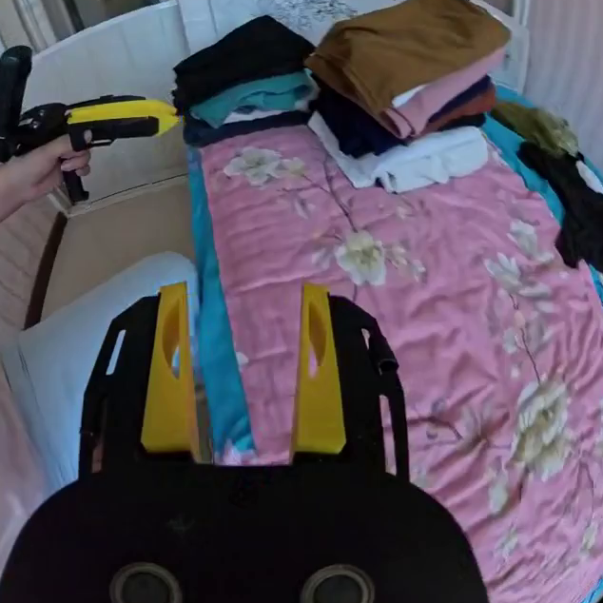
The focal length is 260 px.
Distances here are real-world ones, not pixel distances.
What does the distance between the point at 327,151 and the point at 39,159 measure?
16.55 inches

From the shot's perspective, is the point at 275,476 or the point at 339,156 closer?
the point at 275,476

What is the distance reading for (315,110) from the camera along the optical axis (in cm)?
44.2

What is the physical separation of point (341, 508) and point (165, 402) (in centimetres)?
5.1

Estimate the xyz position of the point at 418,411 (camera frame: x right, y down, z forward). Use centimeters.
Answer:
(12.2, 11.0, 25.1)

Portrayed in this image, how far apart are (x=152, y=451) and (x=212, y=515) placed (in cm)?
2.4

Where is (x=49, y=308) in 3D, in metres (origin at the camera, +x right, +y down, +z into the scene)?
(-1.064, 0.051, 0.798)

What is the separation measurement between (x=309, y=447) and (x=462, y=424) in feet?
0.876

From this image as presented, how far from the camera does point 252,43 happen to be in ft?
1.211

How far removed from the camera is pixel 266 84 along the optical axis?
385 millimetres

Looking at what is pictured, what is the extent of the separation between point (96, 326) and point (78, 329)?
0.077 ft

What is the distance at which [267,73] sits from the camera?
14.80 inches

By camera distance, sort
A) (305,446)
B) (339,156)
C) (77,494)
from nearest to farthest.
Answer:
(77,494) < (305,446) < (339,156)

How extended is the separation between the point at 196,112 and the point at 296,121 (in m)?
0.201

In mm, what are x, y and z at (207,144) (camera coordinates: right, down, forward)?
(-176, -316, 450)

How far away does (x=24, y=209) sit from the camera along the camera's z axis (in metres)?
0.669

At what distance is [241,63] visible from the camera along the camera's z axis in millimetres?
371

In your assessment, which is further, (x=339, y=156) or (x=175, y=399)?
(x=339, y=156)

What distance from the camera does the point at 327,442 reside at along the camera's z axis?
2.50 inches

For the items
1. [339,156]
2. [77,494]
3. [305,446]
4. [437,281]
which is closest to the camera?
[77,494]

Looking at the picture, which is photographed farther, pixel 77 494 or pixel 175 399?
pixel 175 399

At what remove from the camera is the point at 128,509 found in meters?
0.036

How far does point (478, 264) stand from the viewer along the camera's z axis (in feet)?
1.093
